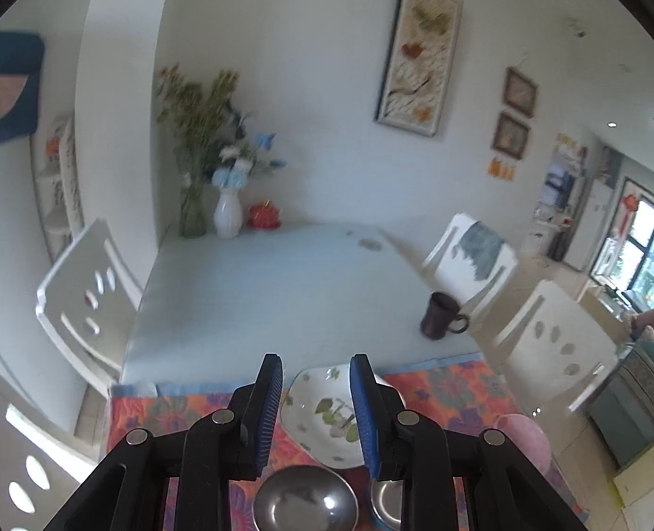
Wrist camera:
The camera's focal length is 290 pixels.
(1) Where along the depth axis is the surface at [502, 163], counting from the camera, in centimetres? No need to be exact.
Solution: The camera is 116 cm from the surface at [502, 163].
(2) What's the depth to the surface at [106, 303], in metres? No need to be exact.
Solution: Looks like 0.51 m.
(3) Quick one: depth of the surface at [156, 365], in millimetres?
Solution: The surface at [156, 365] sits about 424 mm away.
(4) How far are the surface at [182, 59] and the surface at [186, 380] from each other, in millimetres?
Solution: Around 835 mm, point to point.
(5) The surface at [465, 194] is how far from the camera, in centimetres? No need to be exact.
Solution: Looks like 119 cm.
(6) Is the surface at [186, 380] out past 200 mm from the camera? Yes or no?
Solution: yes
